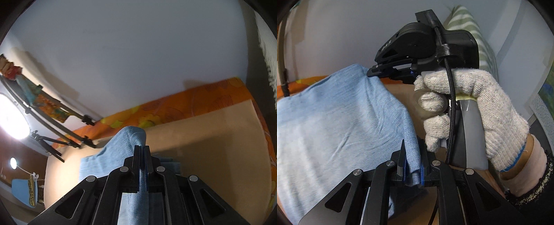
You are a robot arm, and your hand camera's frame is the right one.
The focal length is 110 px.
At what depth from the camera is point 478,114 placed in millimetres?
91

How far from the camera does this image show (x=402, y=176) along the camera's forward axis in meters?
0.067

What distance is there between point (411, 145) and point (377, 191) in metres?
0.052

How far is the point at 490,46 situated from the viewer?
1.726 ft

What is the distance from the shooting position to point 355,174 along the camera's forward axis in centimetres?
6.1

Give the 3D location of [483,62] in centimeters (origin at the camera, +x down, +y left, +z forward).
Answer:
(-15.3, -20.8, 25.8)

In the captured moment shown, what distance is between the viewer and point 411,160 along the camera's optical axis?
0.084 meters

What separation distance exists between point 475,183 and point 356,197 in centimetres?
8.1

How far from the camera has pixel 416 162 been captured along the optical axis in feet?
0.272

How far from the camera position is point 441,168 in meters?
0.076

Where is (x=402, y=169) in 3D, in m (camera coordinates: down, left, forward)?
(0.043, 0.009, 0.073)

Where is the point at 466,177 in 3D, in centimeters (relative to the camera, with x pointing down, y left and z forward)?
(4.8, -3.9, 6.5)

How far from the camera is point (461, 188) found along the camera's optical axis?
6.1 cm

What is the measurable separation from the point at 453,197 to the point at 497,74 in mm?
763

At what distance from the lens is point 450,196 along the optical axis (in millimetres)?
46
